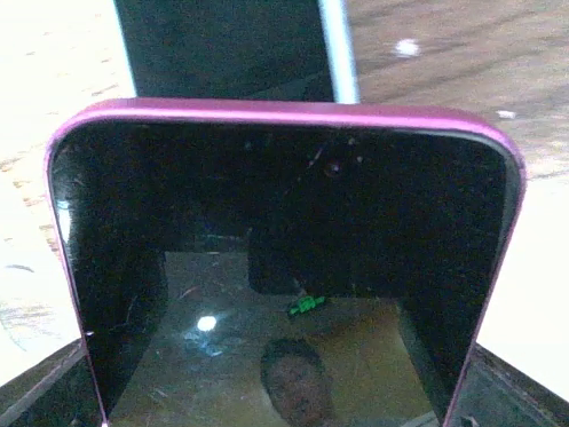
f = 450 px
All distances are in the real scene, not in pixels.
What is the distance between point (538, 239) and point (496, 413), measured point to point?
8.2cm

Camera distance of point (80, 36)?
16.3cm

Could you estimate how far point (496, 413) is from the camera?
7.6cm

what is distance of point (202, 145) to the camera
6.5cm

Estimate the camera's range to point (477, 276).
7.4cm

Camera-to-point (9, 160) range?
19.0cm

